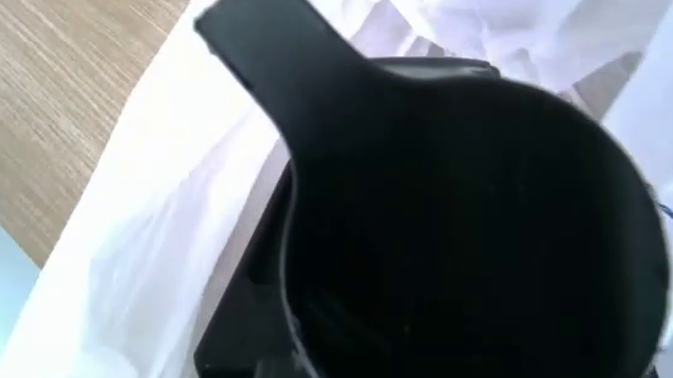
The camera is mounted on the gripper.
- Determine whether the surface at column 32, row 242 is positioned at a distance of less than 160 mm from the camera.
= No
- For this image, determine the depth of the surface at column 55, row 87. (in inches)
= 10.4
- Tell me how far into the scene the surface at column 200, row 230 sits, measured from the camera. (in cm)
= 22.5
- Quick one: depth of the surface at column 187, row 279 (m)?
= 0.222
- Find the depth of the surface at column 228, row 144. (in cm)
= 23.1
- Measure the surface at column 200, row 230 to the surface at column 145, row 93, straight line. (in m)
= 0.098
